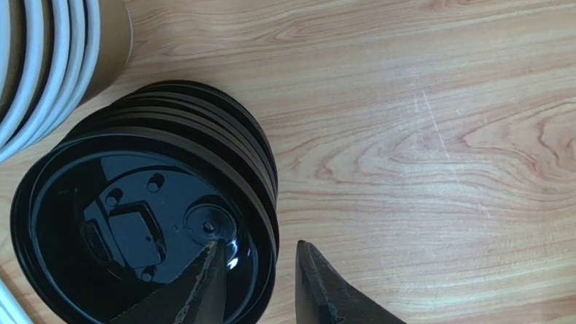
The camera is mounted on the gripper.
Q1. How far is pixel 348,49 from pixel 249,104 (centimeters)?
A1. 5.6 cm

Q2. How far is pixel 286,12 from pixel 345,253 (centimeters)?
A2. 12.9 cm

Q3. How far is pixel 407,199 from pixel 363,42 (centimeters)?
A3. 8.5 cm

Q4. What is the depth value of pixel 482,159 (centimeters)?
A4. 25.4 cm

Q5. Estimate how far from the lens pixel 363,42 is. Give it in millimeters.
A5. 239 mm

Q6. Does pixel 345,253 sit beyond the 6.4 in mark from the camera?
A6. yes

